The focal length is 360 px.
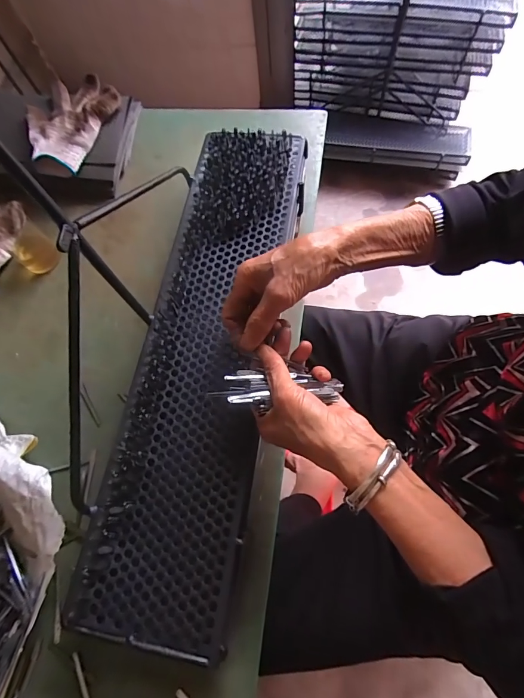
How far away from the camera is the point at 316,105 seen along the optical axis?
4.494 ft

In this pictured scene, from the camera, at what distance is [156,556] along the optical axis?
1.098 feet

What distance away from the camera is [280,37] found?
114.5cm

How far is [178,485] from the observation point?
0.353 m

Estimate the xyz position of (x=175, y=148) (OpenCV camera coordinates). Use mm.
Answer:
(-155, -359, 645)

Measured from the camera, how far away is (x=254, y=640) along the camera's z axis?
1.200 ft

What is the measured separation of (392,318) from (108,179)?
0.495 meters

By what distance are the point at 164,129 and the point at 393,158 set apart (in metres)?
0.876

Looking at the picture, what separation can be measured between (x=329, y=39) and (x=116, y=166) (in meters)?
1.011

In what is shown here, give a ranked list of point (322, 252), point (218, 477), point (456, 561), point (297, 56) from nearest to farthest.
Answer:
point (456, 561) → point (322, 252) → point (218, 477) → point (297, 56)

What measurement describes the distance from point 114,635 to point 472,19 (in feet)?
5.069

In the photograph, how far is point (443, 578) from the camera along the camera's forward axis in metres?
0.244

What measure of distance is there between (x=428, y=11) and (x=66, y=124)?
1051 millimetres

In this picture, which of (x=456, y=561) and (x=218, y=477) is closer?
(x=456, y=561)

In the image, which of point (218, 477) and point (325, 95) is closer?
point (218, 477)

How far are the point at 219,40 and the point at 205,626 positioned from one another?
66.14 inches

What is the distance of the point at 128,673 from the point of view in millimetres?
355

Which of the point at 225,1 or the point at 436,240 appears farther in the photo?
the point at 225,1

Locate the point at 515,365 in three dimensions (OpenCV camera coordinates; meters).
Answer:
(0.207, 0.013, 0.294)

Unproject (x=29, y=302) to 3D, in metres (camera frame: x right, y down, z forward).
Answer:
(-0.338, -0.068, 0.523)

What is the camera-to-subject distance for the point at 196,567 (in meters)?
0.326

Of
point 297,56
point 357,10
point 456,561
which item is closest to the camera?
point 456,561

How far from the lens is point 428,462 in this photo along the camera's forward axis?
1.201ft
